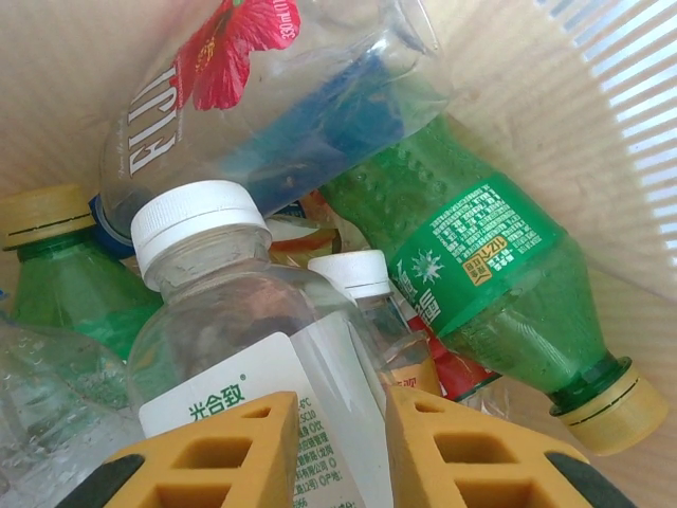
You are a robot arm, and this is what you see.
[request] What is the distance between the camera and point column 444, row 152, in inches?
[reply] 5.8
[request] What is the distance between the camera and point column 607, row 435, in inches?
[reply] 5.0
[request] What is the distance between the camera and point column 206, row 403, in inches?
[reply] 4.0
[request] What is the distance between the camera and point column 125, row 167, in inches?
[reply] 5.4
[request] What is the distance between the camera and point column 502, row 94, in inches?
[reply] 6.1
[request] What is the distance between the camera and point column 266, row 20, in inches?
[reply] 4.3
